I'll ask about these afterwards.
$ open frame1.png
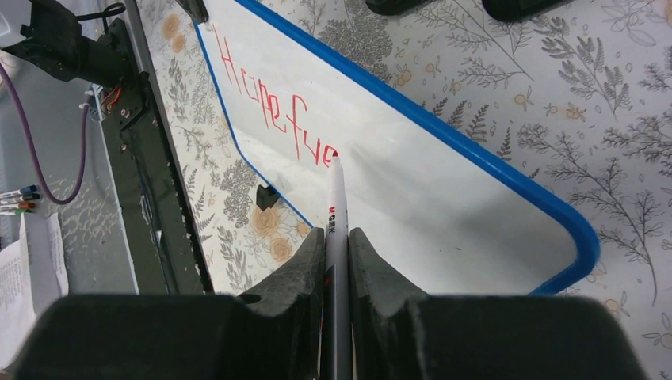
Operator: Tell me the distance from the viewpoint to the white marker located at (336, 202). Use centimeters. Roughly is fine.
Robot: ~15 cm
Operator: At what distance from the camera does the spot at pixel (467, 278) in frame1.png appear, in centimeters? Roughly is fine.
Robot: ~18 cm
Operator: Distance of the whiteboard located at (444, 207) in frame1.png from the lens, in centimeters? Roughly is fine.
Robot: ~16 cm
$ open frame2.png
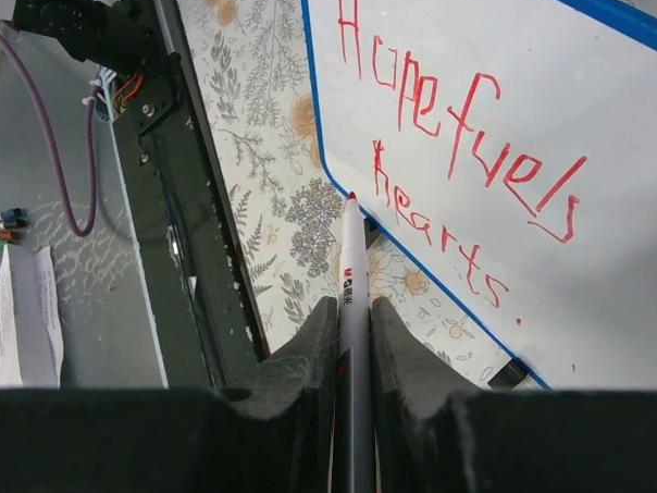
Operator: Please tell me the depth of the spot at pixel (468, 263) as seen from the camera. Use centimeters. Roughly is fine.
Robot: ~27 cm
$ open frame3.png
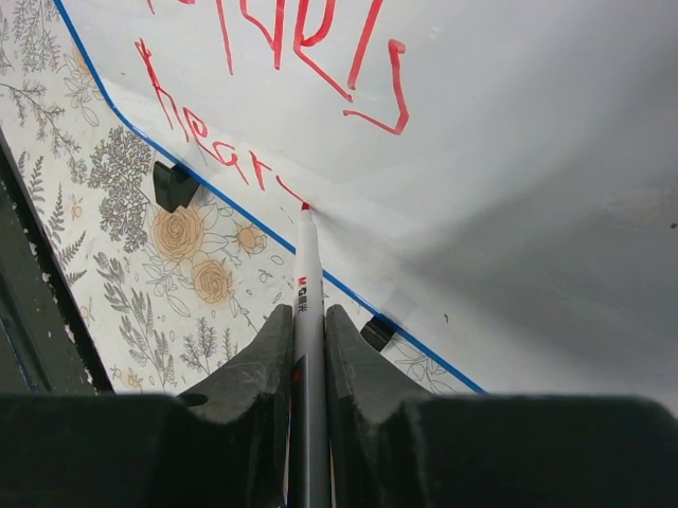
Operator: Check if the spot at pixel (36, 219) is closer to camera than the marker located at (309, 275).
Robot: no
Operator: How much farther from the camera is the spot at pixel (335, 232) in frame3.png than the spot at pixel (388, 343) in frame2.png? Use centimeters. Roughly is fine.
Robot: 9 cm
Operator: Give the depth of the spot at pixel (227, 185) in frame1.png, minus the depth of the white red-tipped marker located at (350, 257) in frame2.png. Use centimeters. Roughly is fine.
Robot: 28 cm
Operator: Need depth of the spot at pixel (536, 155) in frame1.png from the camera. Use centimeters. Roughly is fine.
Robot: ~29 cm
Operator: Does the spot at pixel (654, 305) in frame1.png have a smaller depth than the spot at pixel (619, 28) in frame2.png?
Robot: no
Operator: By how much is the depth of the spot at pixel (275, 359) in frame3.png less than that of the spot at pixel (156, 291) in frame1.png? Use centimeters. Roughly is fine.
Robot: 38 cm
